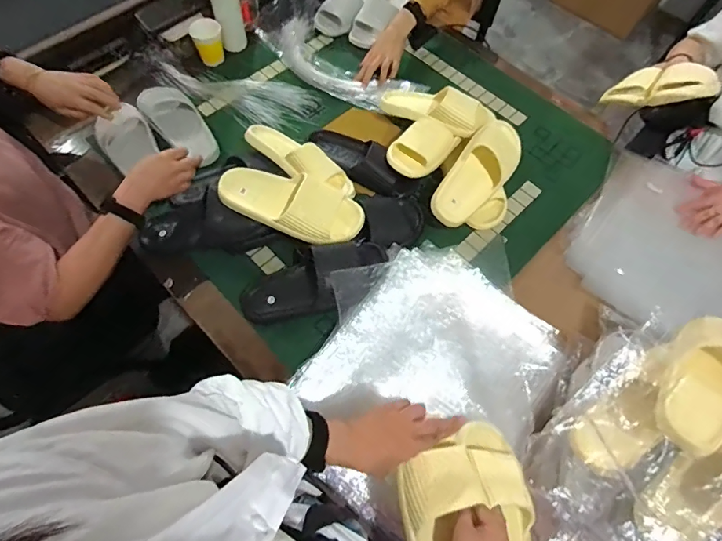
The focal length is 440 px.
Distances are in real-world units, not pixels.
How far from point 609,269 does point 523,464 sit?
44.3 centimetres

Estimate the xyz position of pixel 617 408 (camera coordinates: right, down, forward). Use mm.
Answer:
(347, 188, 595)

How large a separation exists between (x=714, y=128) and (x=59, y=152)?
146.2 cm

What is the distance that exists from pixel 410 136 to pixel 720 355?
2.010 ft

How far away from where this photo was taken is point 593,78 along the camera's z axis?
1.930 m

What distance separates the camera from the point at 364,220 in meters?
0.800

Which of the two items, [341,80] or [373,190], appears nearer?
[373,190]

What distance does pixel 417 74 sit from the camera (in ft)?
3.442

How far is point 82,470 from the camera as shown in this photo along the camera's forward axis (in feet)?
0.801

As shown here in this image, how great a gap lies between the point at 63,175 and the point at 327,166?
53.0 centimetres

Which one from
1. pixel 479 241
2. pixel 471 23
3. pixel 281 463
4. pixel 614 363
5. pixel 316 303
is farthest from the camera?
pixel 471 23

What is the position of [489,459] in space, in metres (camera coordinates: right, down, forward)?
(0.179, 0.265, 0.614)

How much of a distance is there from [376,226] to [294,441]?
452mm

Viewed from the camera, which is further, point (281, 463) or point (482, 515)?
point (482, 515)

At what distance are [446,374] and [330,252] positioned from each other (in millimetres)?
280

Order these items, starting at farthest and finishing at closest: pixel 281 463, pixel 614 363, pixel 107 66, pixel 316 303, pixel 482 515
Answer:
pixel 107 66 > pixel 316 303 > pixel 614 363 > pixel 482 515 > pixel 281 463

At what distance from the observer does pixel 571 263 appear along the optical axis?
0.848 metres

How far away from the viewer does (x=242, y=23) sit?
3.395 ft

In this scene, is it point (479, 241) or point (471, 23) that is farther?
point (471, 23)

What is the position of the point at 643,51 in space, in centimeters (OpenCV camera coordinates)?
(123.3, -95.8, 191.8)

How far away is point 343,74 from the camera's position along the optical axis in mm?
1051

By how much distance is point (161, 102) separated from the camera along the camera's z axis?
96.0 centimetres

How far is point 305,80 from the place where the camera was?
3.395ft
